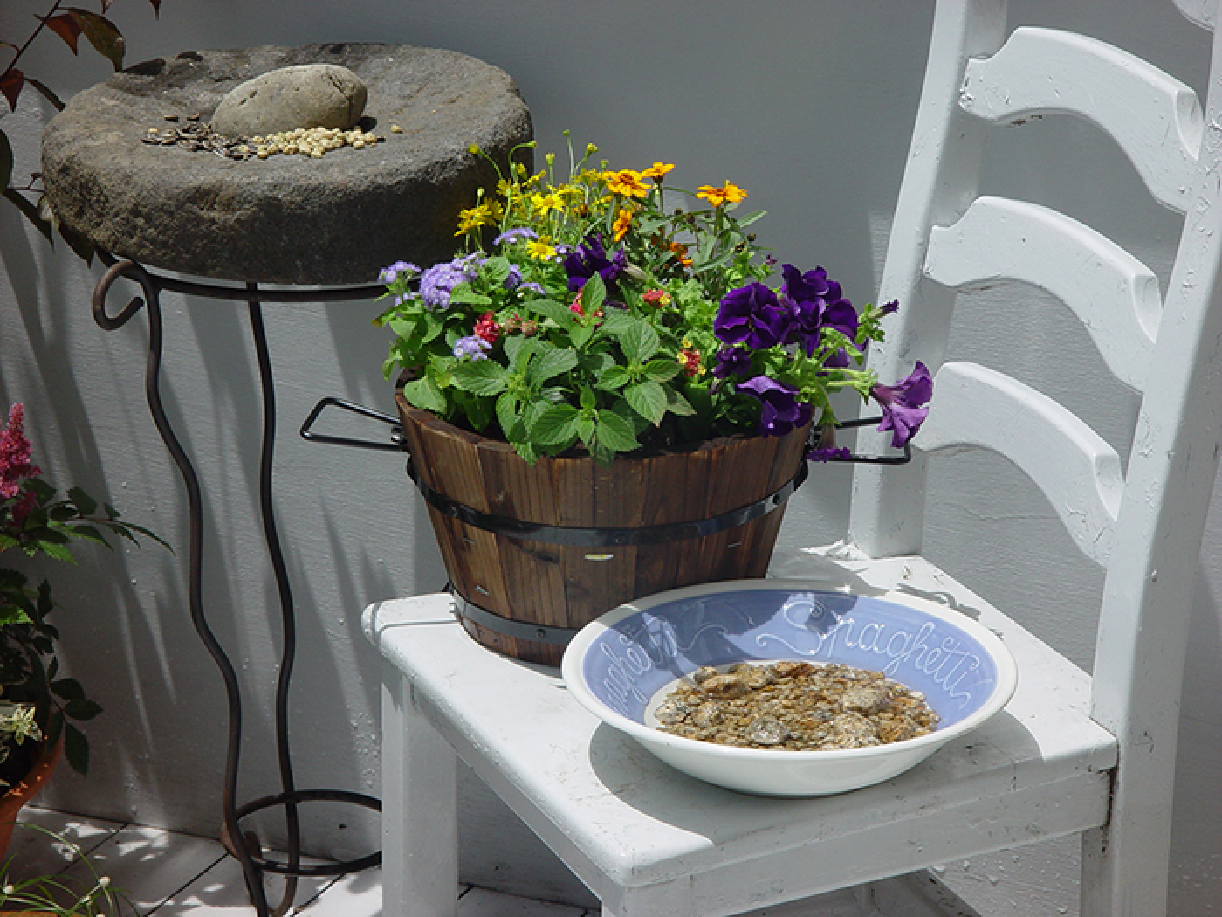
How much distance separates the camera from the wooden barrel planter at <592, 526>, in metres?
Estimated at 1.211 metres.
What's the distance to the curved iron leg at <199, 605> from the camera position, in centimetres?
About 161.3 centimetres from the camera.
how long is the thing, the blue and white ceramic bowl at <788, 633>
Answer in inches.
It measures roughly 11.2 inches.
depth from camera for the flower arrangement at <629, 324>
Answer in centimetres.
It's 119.8 centimetres away.
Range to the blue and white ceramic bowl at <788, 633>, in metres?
1.274 metres, roughly.
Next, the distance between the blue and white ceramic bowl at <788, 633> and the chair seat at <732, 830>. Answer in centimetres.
The distance is about 18.2 centimetres.
